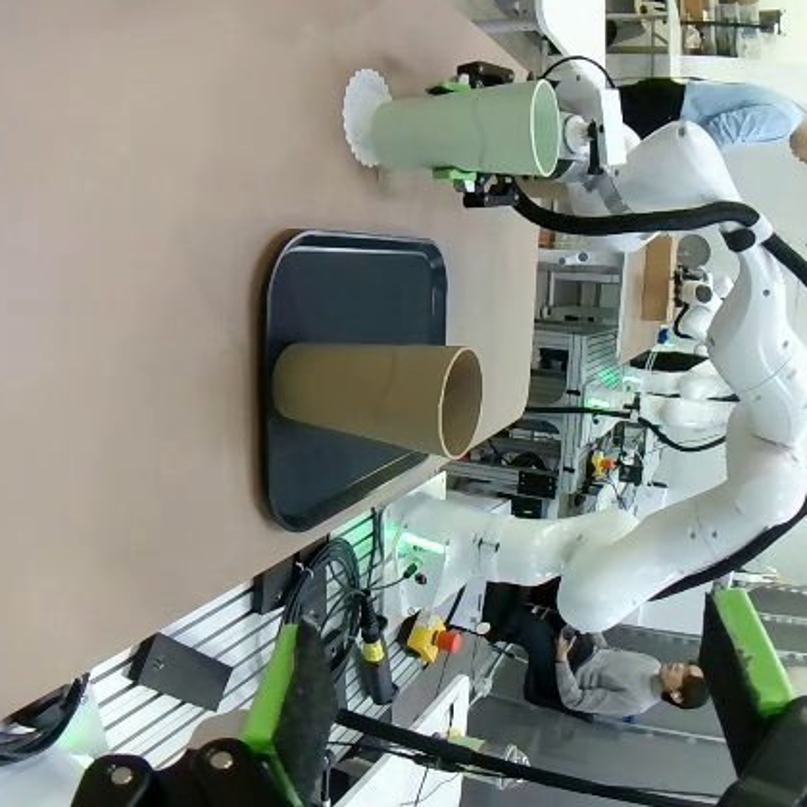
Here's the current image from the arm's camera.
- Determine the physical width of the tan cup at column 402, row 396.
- Close to 7.0 cm.
